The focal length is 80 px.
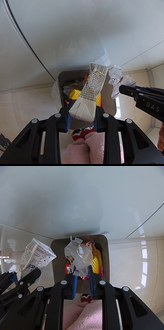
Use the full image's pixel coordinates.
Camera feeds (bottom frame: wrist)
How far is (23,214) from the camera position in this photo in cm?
11.3

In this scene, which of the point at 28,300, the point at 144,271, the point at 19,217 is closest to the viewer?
the point at 28,300

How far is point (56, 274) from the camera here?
0.257 meters

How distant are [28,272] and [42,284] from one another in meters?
0.758

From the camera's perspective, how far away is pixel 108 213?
0.154 metres

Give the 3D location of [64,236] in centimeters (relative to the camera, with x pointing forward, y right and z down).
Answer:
(31.9, -7.2, -4.9)

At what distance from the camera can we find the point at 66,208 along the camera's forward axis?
0.420 feet

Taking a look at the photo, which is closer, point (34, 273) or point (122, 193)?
point (122, 193)

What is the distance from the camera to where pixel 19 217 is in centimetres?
11.6

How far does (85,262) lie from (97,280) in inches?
1.41

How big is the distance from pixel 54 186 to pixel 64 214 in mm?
81

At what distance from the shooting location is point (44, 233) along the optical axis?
24.8 centimetres

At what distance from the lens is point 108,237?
392 mm

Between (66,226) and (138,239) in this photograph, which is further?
(138,239)

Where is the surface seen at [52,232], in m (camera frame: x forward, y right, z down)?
(0.253, -0.103, -0.055)

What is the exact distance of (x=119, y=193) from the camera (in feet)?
0.286

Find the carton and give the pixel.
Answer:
[35,257]

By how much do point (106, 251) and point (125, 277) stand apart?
0.407m
